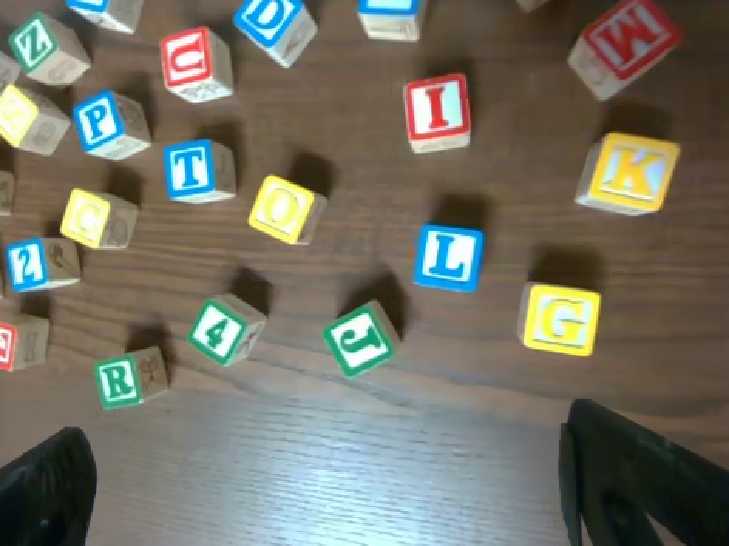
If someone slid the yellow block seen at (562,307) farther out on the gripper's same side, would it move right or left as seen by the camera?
right
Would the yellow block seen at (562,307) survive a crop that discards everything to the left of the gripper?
yes
